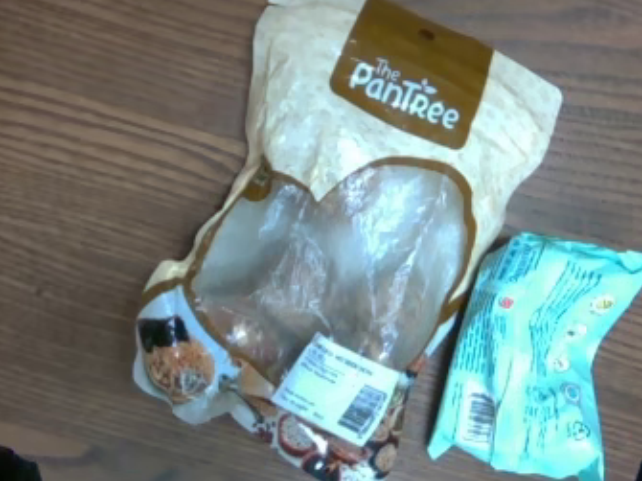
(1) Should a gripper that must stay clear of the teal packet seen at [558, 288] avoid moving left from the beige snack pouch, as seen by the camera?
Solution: No
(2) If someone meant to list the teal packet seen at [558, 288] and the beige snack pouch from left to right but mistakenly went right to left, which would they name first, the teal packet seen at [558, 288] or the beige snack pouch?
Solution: The teal packet
